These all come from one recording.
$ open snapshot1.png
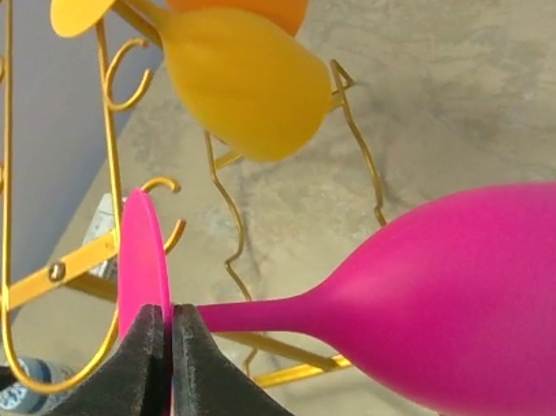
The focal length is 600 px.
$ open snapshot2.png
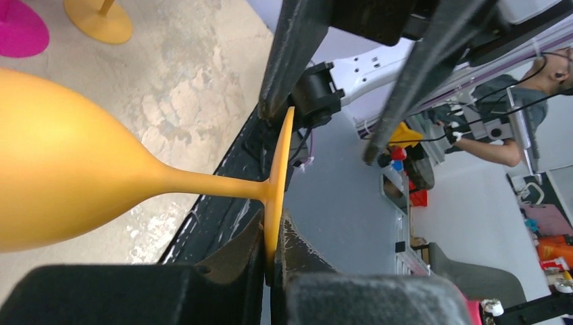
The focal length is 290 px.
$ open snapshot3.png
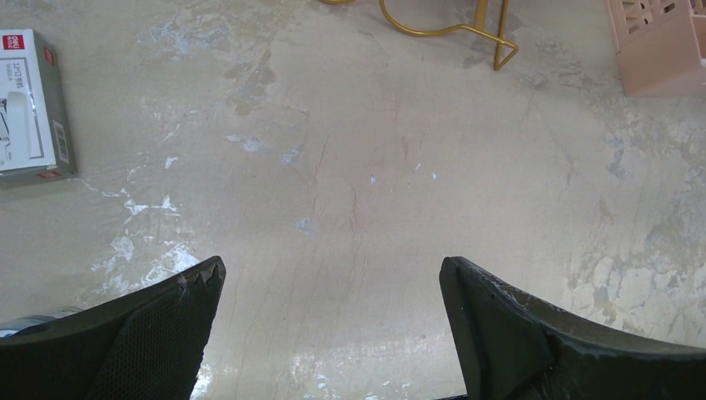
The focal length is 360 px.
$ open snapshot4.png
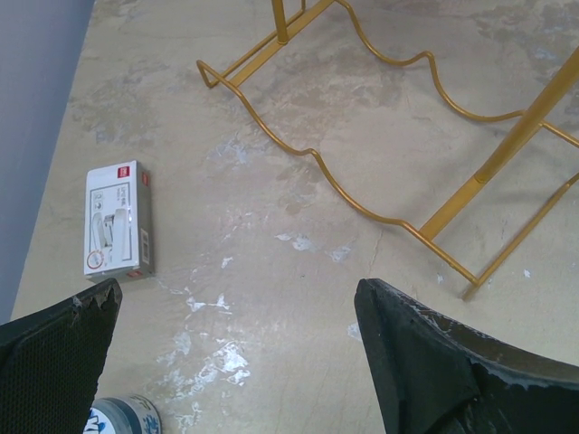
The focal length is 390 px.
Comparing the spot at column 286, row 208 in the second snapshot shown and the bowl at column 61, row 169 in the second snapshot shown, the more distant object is the spot at column 286, row 208 in the second snapshot shown.
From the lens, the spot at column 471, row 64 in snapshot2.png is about 0.442 metres away.
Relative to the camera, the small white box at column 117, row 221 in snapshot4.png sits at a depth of 0.353 metres.
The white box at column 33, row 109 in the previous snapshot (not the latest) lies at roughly 0.265 metres from the camera.
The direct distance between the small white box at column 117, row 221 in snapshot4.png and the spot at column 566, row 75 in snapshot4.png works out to 0.345 metres.
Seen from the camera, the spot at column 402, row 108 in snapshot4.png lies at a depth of 0.407 metres.
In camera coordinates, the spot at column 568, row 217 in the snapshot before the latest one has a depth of 0.437 metres.
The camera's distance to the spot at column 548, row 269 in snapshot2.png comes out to 2.194 metres.
